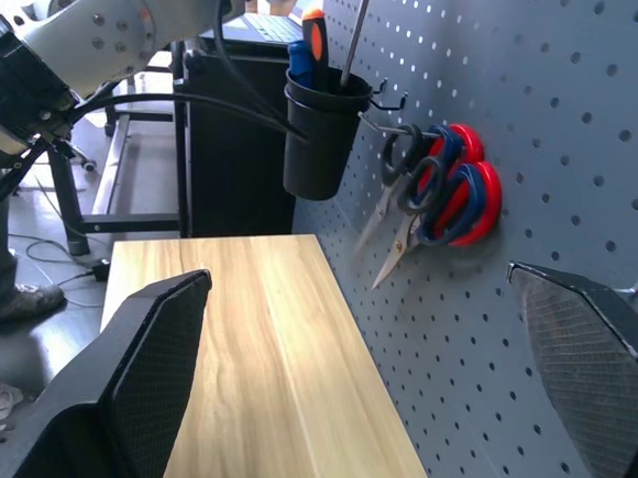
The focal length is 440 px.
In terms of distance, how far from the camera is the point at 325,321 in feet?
1.678

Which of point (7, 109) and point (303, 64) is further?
point (303, 64)

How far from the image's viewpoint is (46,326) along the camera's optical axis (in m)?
1.213

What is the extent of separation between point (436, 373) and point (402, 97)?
0.243 metres

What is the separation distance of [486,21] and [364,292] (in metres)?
0.304

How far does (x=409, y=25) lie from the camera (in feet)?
1.211

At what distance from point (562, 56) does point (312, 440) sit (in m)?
0.349

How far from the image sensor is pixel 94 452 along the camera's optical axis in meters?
0.063

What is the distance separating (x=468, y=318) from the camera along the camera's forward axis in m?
0.312

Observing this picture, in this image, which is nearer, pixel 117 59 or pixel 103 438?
pixel 103 438

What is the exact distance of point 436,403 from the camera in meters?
0.359

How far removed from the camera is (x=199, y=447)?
37.2cm

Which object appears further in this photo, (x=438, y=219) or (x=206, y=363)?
(x=206, y=363)

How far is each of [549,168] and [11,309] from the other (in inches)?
54.41

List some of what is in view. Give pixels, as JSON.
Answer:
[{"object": "orange-and-blue screwdriver", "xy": [312, 45]}]

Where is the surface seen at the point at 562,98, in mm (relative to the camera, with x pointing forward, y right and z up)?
(232, 131, 76)

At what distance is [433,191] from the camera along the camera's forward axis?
12.02 inches

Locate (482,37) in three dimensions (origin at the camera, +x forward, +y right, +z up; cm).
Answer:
(28.5, 10.8, 13.3)
